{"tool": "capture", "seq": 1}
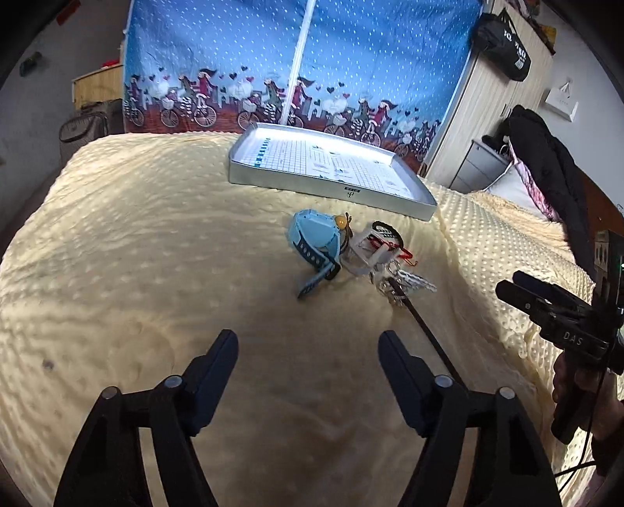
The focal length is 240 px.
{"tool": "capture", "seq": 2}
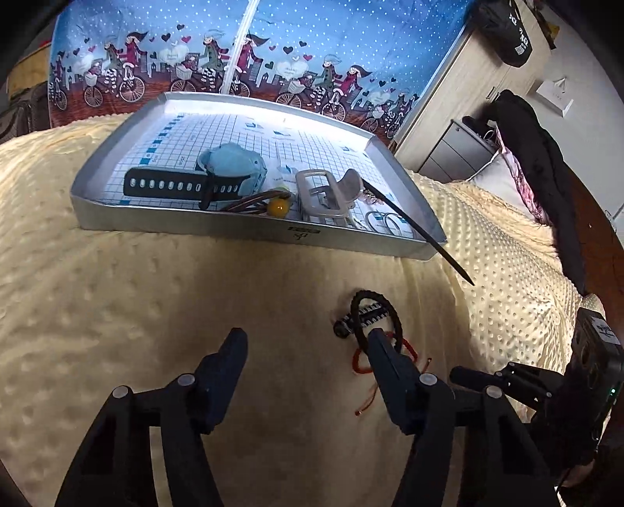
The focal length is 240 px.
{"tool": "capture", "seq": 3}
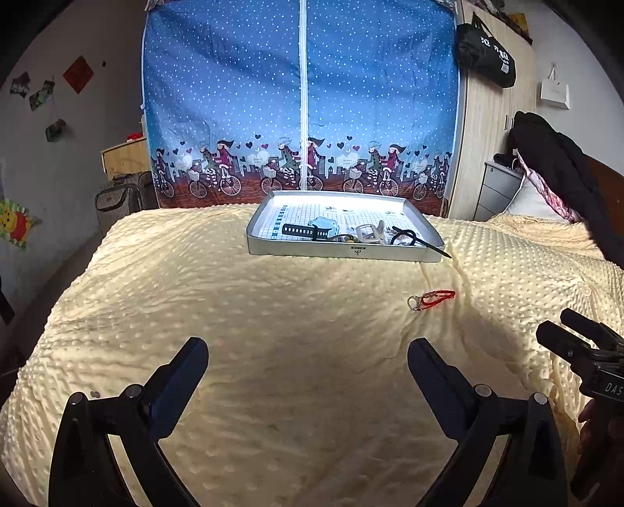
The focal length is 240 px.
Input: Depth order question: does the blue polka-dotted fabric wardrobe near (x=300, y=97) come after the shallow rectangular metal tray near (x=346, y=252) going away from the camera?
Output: Yes
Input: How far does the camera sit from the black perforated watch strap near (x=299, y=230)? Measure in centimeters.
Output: About 36.2 centimeters
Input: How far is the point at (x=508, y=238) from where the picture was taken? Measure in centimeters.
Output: About 46.8 centimeters
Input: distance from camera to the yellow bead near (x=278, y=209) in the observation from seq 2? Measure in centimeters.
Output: About 18.4 centimeters
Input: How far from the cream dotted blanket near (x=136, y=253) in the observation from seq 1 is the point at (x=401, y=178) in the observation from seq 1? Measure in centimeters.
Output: About 51.6 centimeters
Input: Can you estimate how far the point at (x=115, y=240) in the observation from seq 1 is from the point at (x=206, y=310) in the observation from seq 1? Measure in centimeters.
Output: About 11.9 centimeters
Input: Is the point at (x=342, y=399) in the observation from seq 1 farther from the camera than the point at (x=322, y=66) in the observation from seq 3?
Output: No
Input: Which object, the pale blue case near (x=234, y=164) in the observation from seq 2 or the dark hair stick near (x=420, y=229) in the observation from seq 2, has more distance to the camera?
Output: The dark hair stick
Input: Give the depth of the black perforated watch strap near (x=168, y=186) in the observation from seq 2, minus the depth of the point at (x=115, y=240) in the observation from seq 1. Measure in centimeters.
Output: -5.7 centimeters
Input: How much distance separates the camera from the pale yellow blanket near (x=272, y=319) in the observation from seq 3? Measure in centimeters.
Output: About 26.4 centimeters
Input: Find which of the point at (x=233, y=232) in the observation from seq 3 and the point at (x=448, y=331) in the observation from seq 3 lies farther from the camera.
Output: The point at (x=233, y=232) in the observation from seq 3
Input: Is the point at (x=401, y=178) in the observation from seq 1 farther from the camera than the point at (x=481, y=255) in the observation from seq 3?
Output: Yes
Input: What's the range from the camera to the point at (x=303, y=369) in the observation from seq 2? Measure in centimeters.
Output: About 13.5 centimeters
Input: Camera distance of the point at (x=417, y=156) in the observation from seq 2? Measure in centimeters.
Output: About 108.6 centimeters
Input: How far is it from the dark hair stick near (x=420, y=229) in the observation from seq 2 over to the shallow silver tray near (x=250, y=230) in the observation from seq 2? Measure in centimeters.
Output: About 15.5 centimeters
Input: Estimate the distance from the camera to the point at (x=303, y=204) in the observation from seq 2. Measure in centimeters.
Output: About 17.7 centimeters
